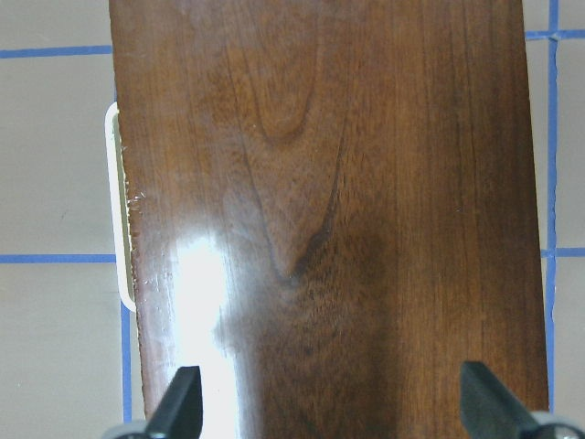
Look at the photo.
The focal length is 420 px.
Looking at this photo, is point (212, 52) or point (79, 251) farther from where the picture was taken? Point (79, 251)
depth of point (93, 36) About 49.0 cm
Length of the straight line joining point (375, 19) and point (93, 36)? About 37.0 cm
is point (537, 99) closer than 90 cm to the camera Yes
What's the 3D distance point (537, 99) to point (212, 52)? About 37.4 cm
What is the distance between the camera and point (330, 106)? About 27.1 cm
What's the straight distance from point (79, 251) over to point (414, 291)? About 39.7 cm
